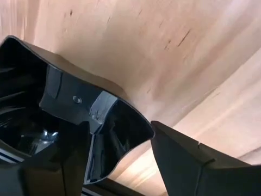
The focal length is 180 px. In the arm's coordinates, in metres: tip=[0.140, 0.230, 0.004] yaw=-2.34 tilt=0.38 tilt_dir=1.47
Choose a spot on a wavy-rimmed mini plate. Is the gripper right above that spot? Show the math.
Wavy-rimmed mini plate: at (47, 122)
Where the gripper would land: (122, 129)
Offset right in the image: about -0.063 m
Offset up in the image: about -0.017 m, ignoring height (the point only appears above the landing spot because of the viewpoint)
Image right, in the arm's axes = (cos(yaw), sin(yaw)) = (cos(-2.34), sin(-2.34)) = (-0.696, -0.718)
Image up, in the arm's axes = (-sin(yaw), cos(yaw)) = (0.718, -0.696)
Move = offset right * image right + offset up * image up = -0.063 * (-0.696, -0.718) + (-0.017) * (0.718, -0.696) = (0.032, 0.057) m
New position = tip + move = (0.140, 0.230) + (0.032, 0.057) = (0.172, 0.287) m
Distance to move = sqrt(0.032^2 + 0.057^2) = 0.065 m
Lined up (within 0.02 m)? 0.065 >= 0.02, so no
